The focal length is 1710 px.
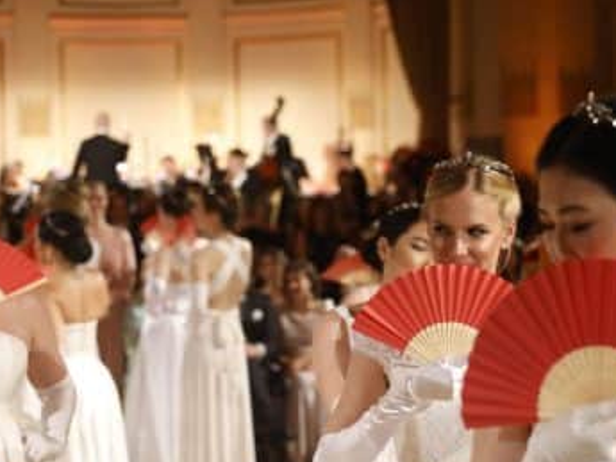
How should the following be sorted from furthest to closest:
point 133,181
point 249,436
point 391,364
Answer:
point 133,181 > point 249,436 > point 391,364

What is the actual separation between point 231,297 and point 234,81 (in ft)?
33.7

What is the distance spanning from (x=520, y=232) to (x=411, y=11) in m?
7.85

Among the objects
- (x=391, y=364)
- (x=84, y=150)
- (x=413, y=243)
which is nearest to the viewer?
(x=391, y=364)

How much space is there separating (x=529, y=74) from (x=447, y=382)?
11.2 meters

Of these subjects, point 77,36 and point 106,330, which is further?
point 77,36

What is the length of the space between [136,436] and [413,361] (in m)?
5.65

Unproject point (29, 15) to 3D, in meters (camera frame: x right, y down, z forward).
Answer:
(-2.94, -2.28, 18.17)

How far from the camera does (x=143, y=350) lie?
28.6 ft

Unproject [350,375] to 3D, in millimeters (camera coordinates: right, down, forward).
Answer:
(84, 284, 3357)

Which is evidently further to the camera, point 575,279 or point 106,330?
point 106,330

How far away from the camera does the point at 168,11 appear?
1838cm

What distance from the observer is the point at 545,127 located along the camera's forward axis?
1406cm

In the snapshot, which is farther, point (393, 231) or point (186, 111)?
point (186, 111)

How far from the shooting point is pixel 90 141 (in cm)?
1091

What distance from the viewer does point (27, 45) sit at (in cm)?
1811

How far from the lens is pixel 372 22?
17.3m

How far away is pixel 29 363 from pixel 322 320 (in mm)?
969

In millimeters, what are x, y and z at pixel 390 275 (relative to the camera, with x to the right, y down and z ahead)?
(204, 111, 4243)

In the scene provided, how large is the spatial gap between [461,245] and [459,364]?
0.26 metres

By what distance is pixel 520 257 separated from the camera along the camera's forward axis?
6512mm

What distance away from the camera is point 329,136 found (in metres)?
17.6

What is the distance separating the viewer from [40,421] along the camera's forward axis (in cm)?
496
